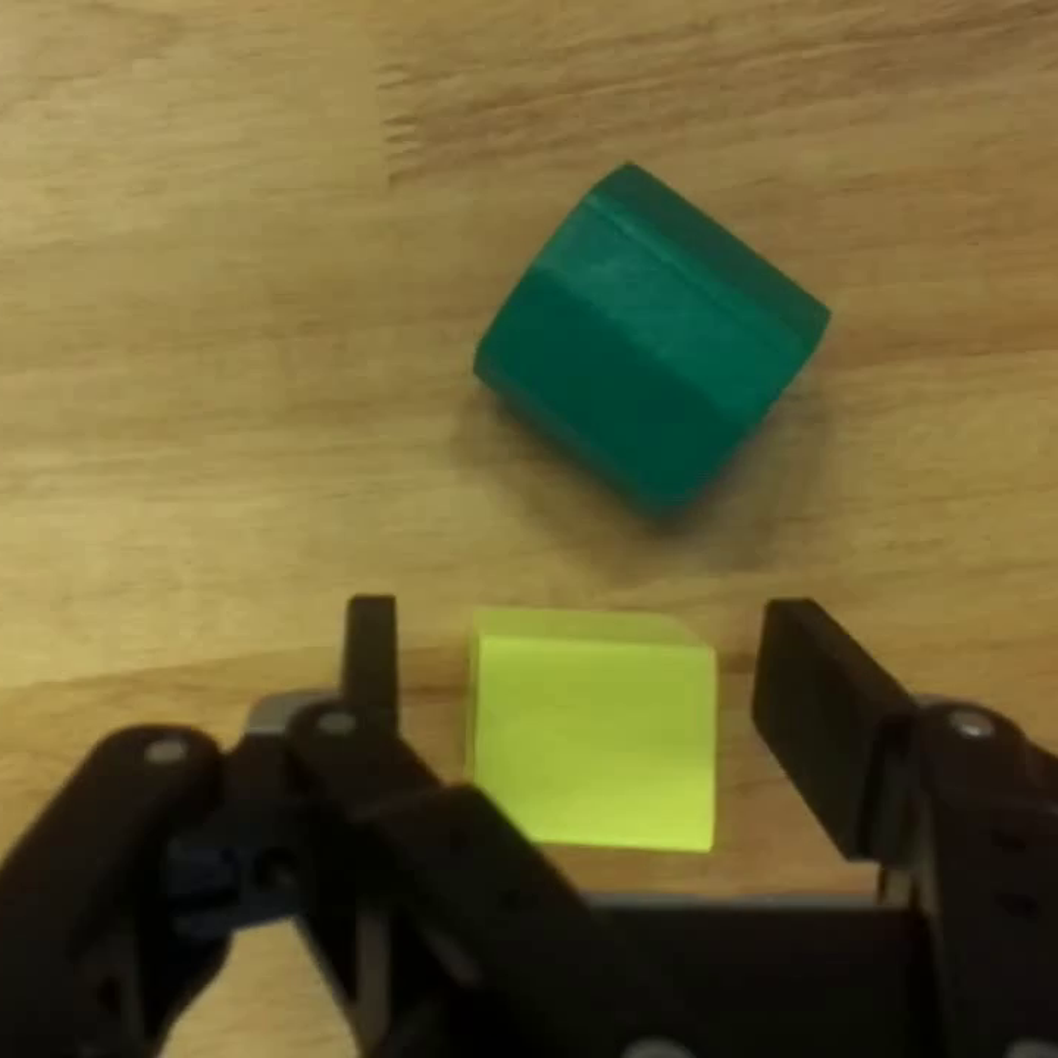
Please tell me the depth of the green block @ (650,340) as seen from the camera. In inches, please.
5.8
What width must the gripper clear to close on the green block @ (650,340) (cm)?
3.7
